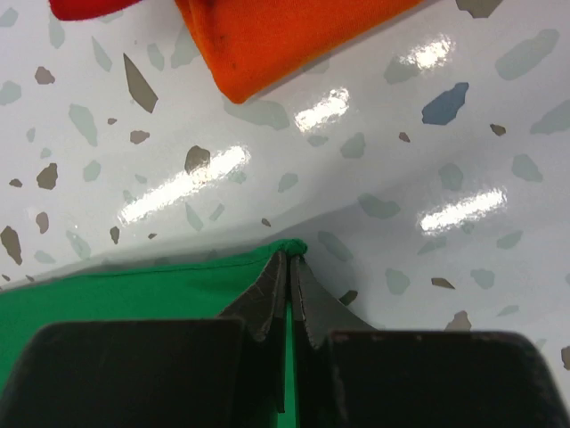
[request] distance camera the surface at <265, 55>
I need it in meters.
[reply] Roughly 0.123 m.
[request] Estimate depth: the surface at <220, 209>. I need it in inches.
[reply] Roughly 6.8 in from the viewpoint.
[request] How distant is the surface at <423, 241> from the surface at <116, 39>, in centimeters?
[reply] Around 16.4 cm.
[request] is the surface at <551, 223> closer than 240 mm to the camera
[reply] Yes.
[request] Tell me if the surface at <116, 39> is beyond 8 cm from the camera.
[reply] Yes.
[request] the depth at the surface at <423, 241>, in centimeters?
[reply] Depth: 15.4 cm.
